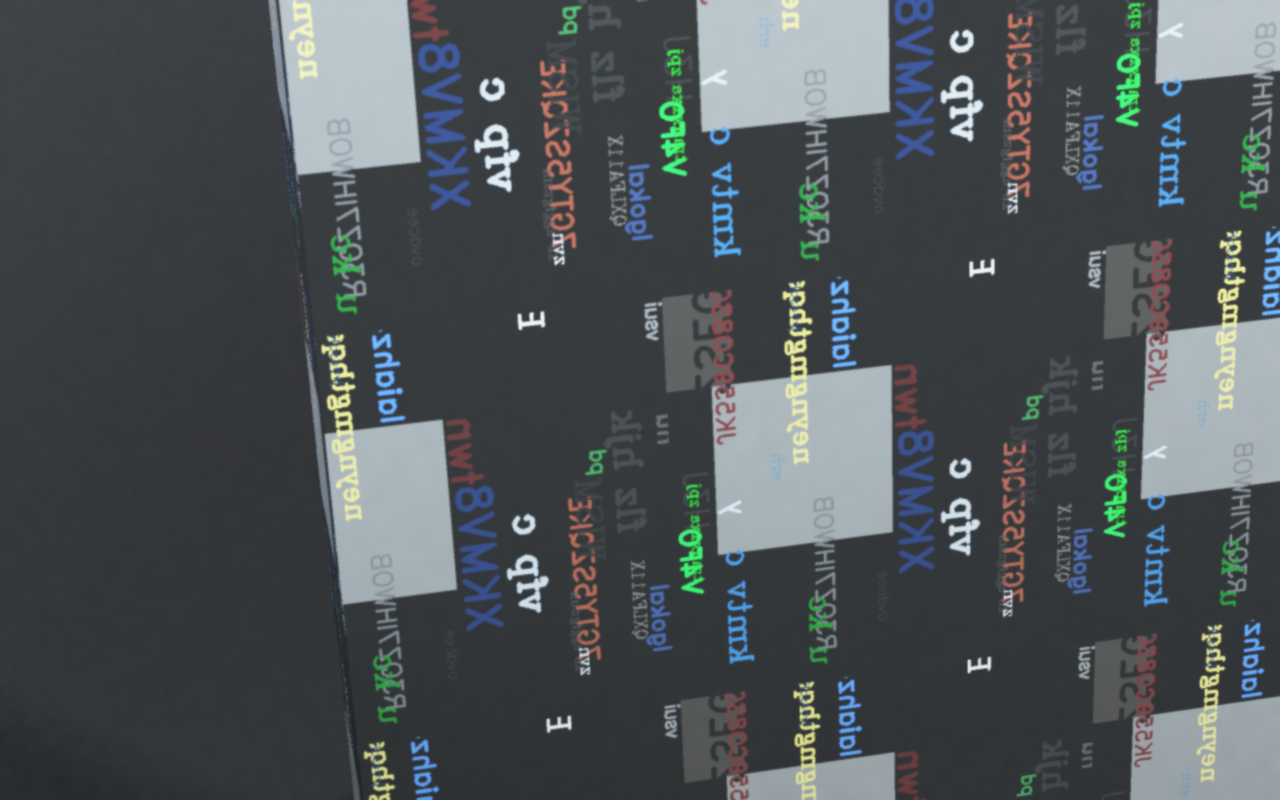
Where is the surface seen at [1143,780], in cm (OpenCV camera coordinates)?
(10.2, 7.7, 53.6)

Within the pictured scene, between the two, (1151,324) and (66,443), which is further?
(66,443)

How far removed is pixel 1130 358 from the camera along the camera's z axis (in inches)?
19.56

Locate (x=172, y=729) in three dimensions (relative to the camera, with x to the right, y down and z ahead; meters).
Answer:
(-0.125, 0.088, 0.709)

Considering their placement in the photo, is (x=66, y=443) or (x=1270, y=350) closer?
(x=1270, y=350)

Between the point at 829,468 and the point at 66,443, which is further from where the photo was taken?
the point at 66,443

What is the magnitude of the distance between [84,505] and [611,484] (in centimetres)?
22.9

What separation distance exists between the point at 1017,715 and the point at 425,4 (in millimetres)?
188

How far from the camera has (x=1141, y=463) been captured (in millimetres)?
506

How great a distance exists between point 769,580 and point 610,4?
4.62 inches

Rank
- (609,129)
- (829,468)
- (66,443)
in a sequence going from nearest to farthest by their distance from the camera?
1. (609,129)
2. (829,468)
3. (66,443)

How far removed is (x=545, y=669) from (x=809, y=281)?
0.090m

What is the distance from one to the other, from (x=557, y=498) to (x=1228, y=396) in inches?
5.13

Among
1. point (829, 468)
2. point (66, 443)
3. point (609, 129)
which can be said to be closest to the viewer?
point (609, 129)

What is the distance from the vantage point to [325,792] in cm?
74.8

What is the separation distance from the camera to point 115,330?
0.661 m

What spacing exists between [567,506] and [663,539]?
2.0 centimetres

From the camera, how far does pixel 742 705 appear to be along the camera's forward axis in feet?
1.676

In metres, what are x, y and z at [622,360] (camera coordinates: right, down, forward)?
(-0.003, -0.007, 0.477)

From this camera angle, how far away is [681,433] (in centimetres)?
48.5

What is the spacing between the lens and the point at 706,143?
463mm

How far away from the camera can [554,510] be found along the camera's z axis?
19.15 inches

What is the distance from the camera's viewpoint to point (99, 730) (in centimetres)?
69.5
